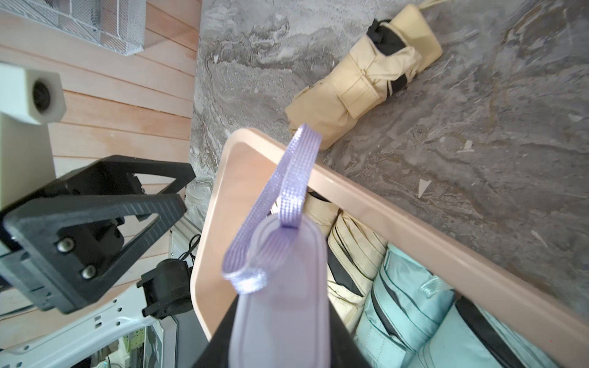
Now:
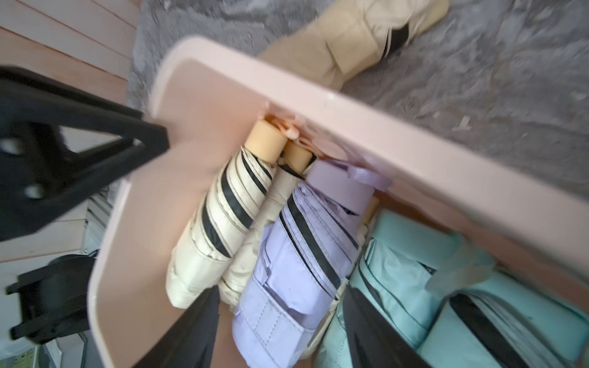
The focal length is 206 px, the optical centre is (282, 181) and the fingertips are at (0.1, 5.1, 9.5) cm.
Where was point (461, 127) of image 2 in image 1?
[465, 149]
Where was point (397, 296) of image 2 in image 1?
[410, 296]
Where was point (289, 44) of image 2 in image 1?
[309, 98]
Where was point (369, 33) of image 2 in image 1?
[370, 85]
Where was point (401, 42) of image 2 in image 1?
[402, 85]
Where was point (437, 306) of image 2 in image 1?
[445, 306]
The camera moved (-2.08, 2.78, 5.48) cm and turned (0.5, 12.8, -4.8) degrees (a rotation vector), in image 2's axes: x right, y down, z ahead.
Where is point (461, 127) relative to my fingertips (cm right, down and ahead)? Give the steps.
In image 1: (465, 149)
Lens distortion: small
Corrected for the turn = (465, 149) rotated by (-0.5, -12.8, 4.8) degrees = (397, 167)
Disparity in x = 397 - 461 = -64 px
Pixels from centre = 397 - 282 = 115 px
Depth = (focal length · move right - pixels from centre · move ahead) / disparity = (206 · (-2.08) - 115 · 5.48) / (-64) = (-428.48 - 630.2) / (-64) = -1058.68 / (-64) = 16.5 cm
Right of the camera ≈ 14.4 cm
Down from the camera ≈ -4.1 cm
Offset = (right, down, depth) - fingertips = (14.4, -4.1, 16.5) - (0.1, 5.1, 9.5) = (14.3, -9.2, 7.0) cm
Would closing now pinch that exact spot? no
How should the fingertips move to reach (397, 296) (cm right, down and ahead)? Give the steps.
In image 1: (410, 296)
Lens distortion: small
Corrected for the turn = (410, 296) rotated by (-0.5, -12.8, 4.8) degrees = (345, 295)
Disparity in x = 345 - 397 = -52 px
Pixels from centre = 345 - 282 = 63 px
Depth = (focal length · move right - pixels from centre · move ahead) / disparity = (206 · (-2.08) - 63 · 5.48) / (-52) = (-428.48 - 345.24) / (-52) = -773.72 / (-52) = 14.9 cm
Right of the camera ≈ 8.3 cm
Down from the camera ≈ 7.8 cm
Offset = (right, down, depth) - fingertips = (8.3, 7.8, 14.9) - (0.1, 5.1, 9.5) = (8.2, 2.7, 5.4) cm
Would closing now pinch that exact spot? no
